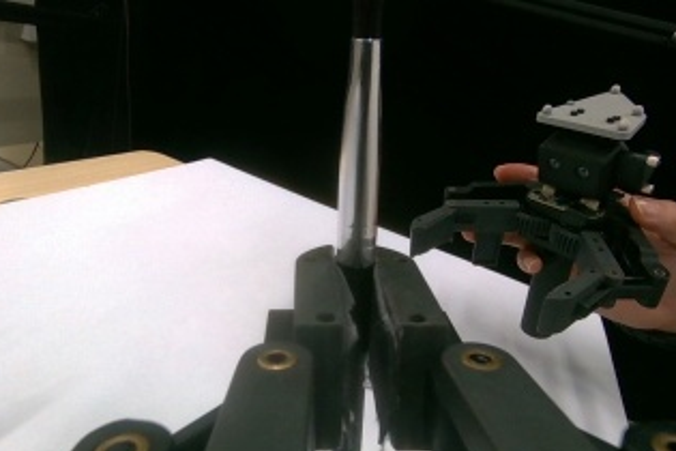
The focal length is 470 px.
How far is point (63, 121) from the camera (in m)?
1.300
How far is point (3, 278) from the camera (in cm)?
29.6
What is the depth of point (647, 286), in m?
0.239
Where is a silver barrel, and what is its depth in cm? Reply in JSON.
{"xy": [359, 162], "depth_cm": 8.8}
